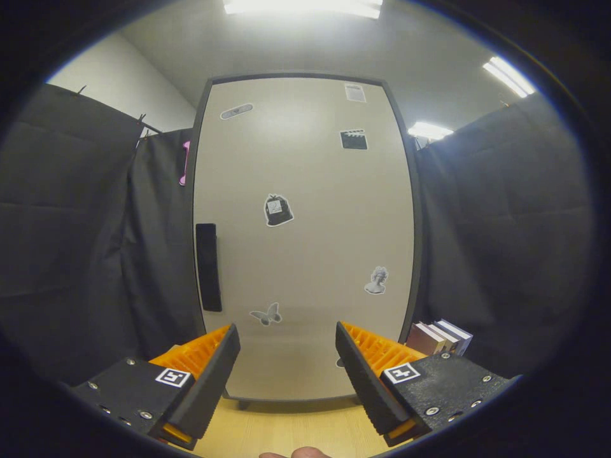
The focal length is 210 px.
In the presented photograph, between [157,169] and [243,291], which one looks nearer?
[243,291]

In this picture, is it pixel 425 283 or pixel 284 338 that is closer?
pixel 284 338

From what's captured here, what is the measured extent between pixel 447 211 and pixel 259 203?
0.983m

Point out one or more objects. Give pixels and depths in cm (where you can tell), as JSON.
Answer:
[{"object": "light wooden floor", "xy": [291, 426]}, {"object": "black vertical handle", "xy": [208, 266], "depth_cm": 27.0}, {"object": "tall beige cabinet", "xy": [309, 242], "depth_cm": 30.0}]

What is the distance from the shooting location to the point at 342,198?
308 mm

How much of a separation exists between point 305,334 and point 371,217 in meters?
0.233

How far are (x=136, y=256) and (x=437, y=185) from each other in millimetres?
1664

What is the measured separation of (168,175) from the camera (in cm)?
101.7

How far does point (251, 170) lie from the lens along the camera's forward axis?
297 mm

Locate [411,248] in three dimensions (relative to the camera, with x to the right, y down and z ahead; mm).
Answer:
(178, 35, 316)

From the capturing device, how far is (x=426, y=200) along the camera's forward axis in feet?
3.193

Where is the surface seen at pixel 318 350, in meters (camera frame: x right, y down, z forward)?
(0.026, 0.231, 0.291)

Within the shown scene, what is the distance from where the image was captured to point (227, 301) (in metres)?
0.282

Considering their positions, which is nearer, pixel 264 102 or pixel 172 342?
pixel 264 102

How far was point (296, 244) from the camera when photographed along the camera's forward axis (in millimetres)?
298

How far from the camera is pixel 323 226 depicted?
30.4 cm

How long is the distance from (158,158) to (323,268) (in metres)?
1.329

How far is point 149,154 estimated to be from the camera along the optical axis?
0.994 metres
